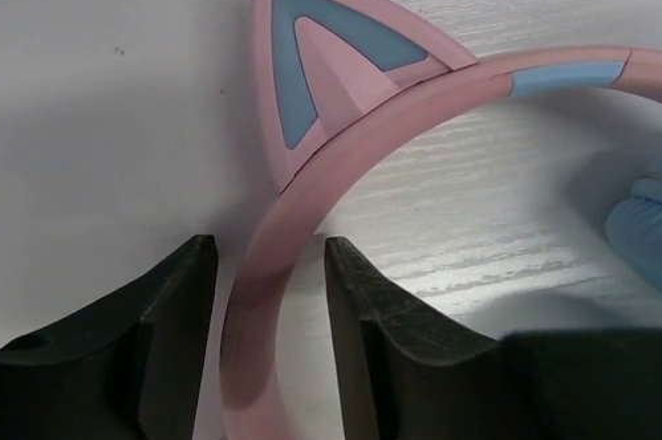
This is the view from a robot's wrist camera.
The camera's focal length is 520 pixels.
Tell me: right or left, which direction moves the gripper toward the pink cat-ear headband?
right
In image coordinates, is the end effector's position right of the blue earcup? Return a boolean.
False
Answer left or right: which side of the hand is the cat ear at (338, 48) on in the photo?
right
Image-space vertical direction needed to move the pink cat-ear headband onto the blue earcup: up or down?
down
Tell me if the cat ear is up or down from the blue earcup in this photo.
up
